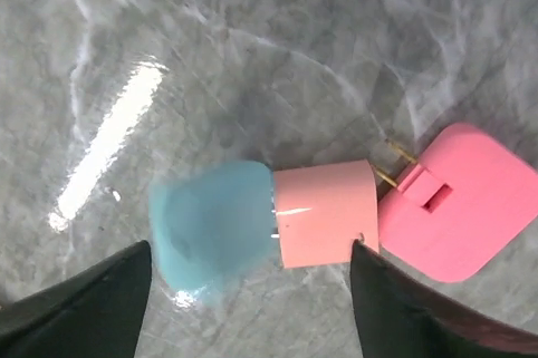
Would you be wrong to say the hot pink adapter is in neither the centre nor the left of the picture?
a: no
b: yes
a
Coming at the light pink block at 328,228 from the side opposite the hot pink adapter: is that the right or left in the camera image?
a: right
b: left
b
